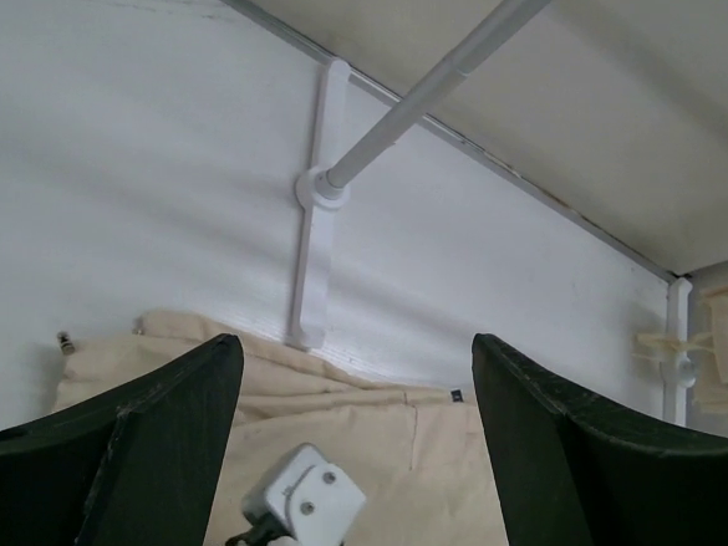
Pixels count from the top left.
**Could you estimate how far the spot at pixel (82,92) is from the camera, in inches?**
Judging by eye, the spot at pixel (82,92) is 19.1 inches from the camera.

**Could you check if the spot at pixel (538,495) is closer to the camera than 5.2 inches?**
Yep.

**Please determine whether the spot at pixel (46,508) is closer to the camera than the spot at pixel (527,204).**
Yep.

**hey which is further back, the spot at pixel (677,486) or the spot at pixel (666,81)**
Checking the spot at pixel (677,486) against the spot at pixel (666,81), the farther from the camera turns out to be the spot at pixel (666,81).

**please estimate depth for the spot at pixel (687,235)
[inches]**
The camera is separated from the spot at pixel (687,235) by 33.3 inches.

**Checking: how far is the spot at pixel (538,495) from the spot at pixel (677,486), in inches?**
As the crow flies, the spot at pixel (538,495) to the spot at pixel (677,486) is 1.8 inches.

